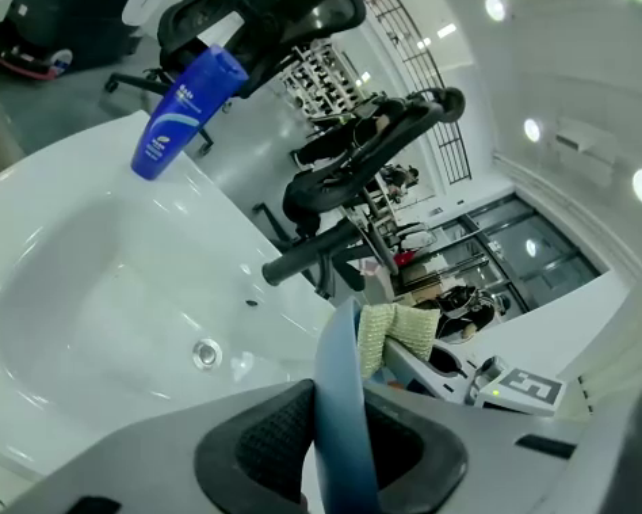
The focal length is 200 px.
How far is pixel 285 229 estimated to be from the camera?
1.165 metres

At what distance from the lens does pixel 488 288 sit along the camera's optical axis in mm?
3461

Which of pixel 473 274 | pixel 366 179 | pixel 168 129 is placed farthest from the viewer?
pixel 473 274

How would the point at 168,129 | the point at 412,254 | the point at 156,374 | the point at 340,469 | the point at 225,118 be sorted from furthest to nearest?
the point at 412,254
the point at 225,118
the point at 156,374
the point at 168,129
the point at 340,469

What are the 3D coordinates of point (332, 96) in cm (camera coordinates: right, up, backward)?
(25.1, 358.5, -403.9)

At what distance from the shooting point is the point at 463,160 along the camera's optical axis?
15.283 ft

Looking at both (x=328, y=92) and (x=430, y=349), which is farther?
(x=328, y=92)

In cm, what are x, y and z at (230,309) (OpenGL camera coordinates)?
(-15.5, -8.8, -32.5)

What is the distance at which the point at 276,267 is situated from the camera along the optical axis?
0.346 metres

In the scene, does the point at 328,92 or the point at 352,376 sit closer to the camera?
the point at 352,376

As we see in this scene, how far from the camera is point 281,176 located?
1.828m

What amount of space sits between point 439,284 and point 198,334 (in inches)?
185.56

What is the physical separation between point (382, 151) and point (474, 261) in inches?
182.55

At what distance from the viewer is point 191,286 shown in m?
0.289

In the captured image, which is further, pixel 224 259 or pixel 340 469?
pixel 224 259

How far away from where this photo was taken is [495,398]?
0.111m

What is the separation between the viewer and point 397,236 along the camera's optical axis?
16.282 ft

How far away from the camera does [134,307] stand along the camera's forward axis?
234mm

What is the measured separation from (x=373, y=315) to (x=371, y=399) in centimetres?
13.4

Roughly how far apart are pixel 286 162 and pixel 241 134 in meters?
0.605

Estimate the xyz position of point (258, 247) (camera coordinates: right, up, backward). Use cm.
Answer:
(-11.3, 1.8, -36.2)

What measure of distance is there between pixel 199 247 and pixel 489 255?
529.1 centimetres

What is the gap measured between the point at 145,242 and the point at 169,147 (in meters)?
0.131
